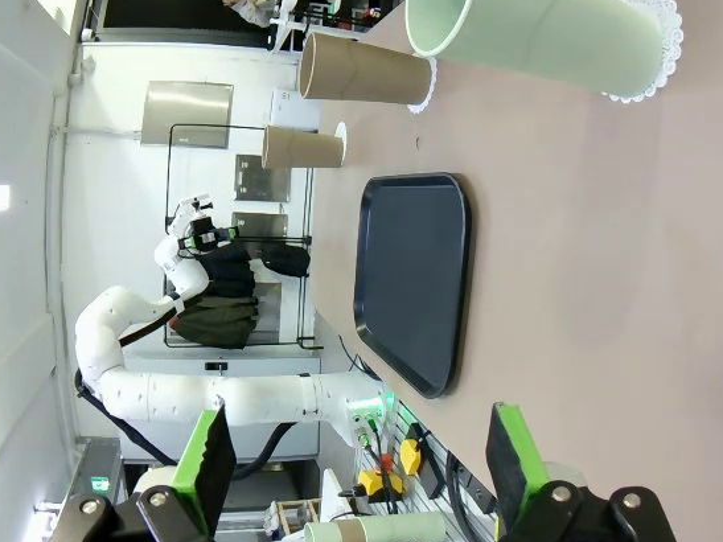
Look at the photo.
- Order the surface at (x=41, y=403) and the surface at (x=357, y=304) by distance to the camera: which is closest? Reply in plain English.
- Closer: the surface at (x=357, y=304)
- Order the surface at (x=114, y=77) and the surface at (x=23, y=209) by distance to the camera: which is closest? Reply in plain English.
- Closer: the surface at (x=23, y=209)
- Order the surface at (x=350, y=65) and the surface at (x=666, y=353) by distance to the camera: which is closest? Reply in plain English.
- Closer: the surface at (x=666, y=353)
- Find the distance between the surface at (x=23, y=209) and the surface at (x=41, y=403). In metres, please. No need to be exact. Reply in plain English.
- Best guess: 1.6m.
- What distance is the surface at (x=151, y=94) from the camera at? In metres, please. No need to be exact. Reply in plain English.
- 3.9m or so.
